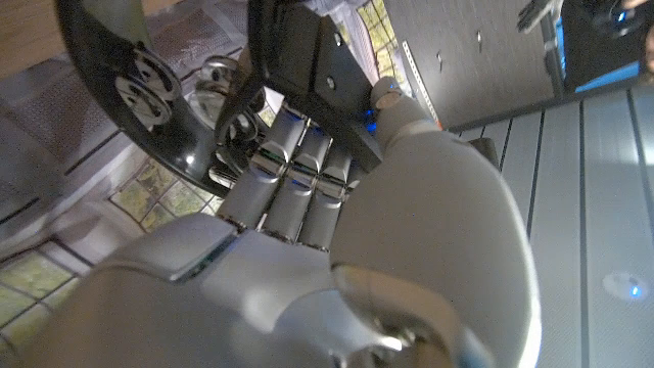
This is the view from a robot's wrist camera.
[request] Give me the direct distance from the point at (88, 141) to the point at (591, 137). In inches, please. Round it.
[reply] about 92in
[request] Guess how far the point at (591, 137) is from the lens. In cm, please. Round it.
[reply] about 144cm
